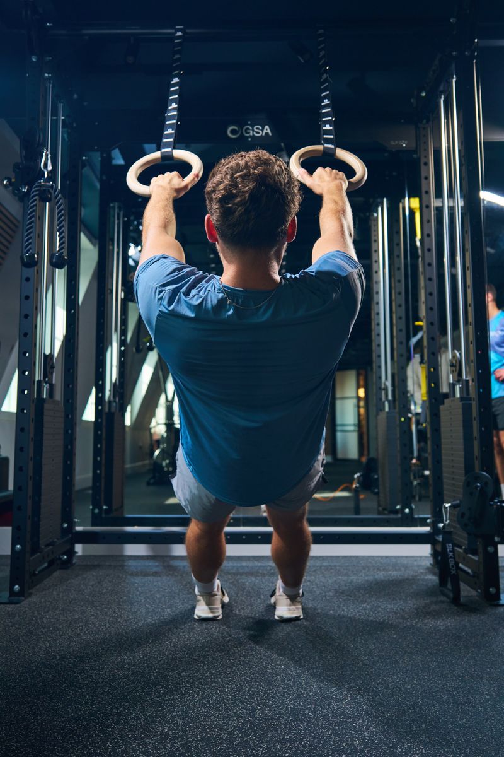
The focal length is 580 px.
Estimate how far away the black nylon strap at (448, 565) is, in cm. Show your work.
Endpoints: (445, 527), (451, 602)
True size ~ 30.4 cm
Size in the image = sqrt((451 - 445)**2 + (602 - 527)**2) = 75 px
Distance = focal length * true size / size in the image = 580 * 30.4 / 75 = 235.1 cm
